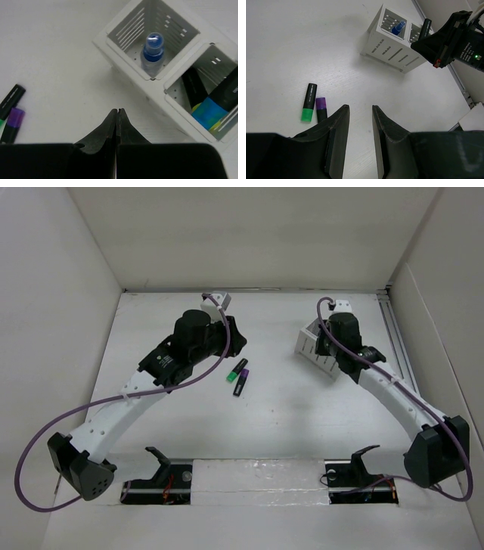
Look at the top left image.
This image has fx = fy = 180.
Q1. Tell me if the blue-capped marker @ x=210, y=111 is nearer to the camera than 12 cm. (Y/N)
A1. N

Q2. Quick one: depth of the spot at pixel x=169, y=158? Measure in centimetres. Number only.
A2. 3.1

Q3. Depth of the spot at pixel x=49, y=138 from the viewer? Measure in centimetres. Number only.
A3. 33.9

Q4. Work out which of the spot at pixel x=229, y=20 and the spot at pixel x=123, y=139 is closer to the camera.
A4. spot at pixel x=123, y=139

